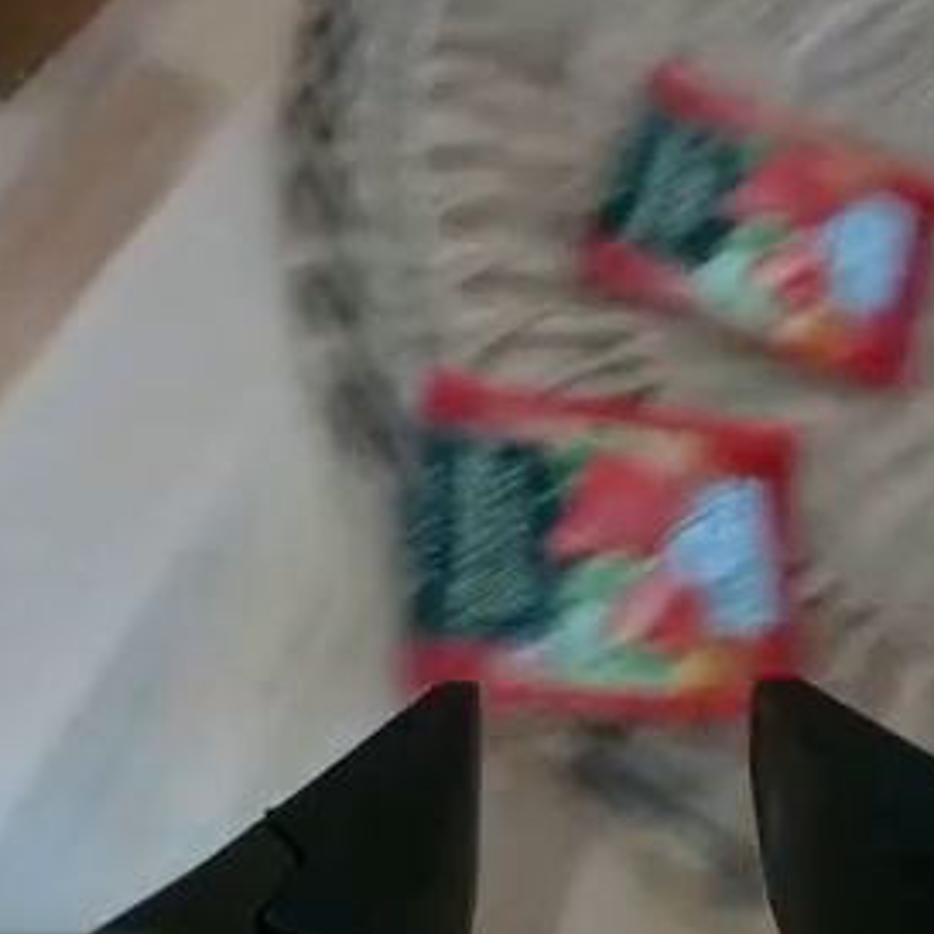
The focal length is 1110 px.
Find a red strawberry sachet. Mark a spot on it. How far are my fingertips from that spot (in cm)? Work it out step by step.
Where the fingertips would meet: pixel (625, 737), depth ≈ 11.0 cm
Red strawberry sachet: pixel (764, 224), depth ≈ 23.9 cm
Ahead = object depth - fingertip depth = 23.9 - 11.0 = 12.9 cm
Right of the fingertips ≈ 4.2 cm
Down from the fingertips ≈ -8.8 cm
Distance = √(ahead² + right² + down²) = √(12.9² + 4.2² + (-8.8)²) = 16.2 cm
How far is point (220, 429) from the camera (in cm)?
20.4
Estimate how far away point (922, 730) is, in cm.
20.6
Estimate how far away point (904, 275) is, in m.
0.242
